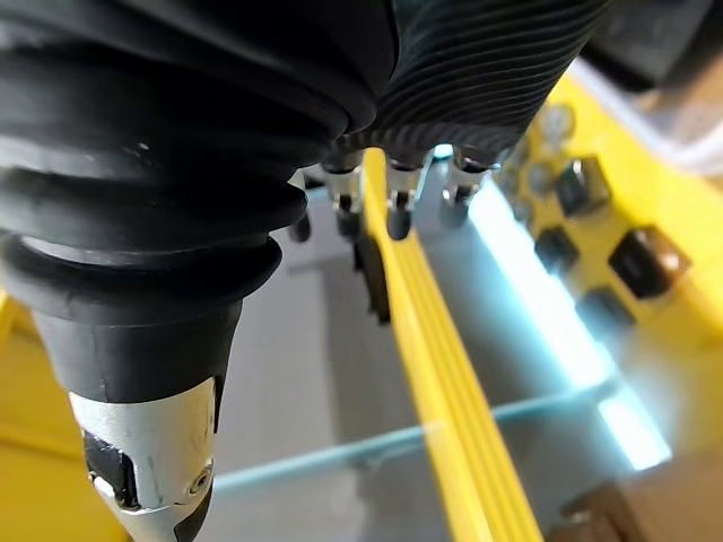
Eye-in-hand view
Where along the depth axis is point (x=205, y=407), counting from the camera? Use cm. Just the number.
8.0
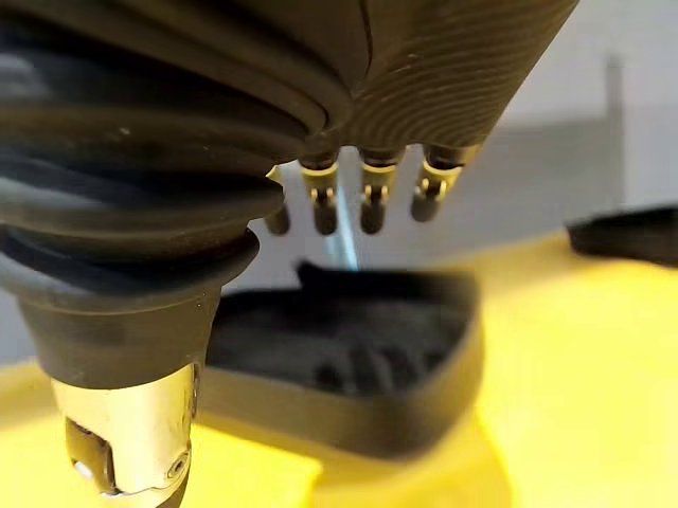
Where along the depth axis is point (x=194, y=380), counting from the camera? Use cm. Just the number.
8.4
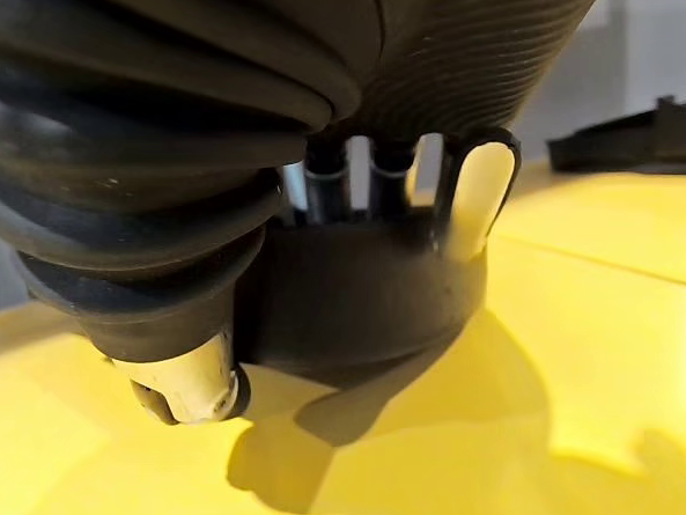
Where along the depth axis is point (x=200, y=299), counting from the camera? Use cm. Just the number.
6.1
